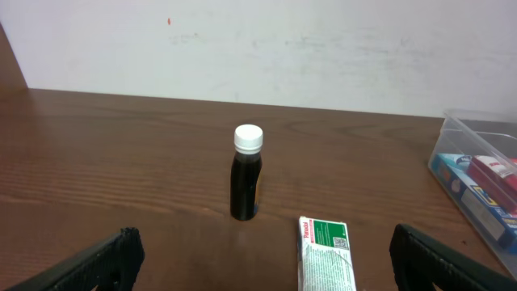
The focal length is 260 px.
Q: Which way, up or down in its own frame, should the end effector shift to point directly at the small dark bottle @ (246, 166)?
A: To aim directly at the small dark bottle @ (246, 166), the end effector must shift, in its own frame, down.
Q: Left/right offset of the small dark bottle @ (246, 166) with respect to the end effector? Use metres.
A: About 0.014 metres to the left, I think.
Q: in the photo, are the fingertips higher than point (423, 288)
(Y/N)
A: Y.
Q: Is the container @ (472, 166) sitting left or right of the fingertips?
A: Right, that's it.
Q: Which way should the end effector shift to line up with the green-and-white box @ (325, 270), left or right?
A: For the green-and-white box @ (325, 270), it's right.
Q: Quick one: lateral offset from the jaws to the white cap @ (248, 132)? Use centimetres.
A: Probably 1.2 centimetres to the left.
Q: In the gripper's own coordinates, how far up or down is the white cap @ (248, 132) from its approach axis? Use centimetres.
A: The up/down move of the end effector in its own frame that lines it up with the white cap @ (248, 132) is 3.4 centimetres down.
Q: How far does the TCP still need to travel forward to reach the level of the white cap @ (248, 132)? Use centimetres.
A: 17.9 centimetres.
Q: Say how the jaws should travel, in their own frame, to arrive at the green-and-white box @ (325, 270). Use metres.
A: It's 0.059 metres to the right, 0.130 metres down and 0.090 metres forward in the gripper's frame.
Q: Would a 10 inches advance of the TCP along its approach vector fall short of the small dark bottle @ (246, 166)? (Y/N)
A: N.
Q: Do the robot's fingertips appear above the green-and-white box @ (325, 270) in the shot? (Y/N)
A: Y.
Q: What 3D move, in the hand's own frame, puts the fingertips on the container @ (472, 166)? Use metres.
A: The fingertips will meet the container @ (472, 166) after a gripper-frame move of 0.281 metres to the right, 0.104 metres down and 0.227 metres forward.
